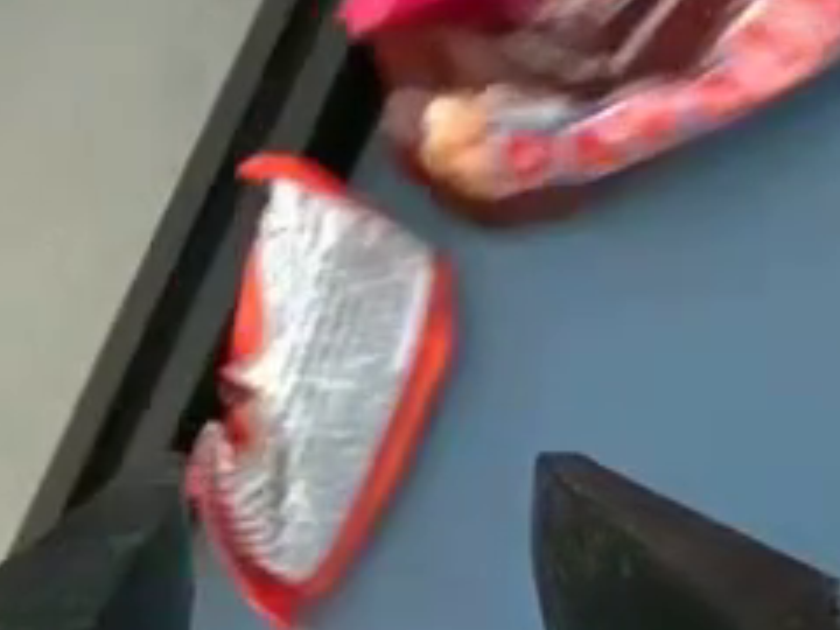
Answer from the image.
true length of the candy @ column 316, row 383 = 2.6 inches
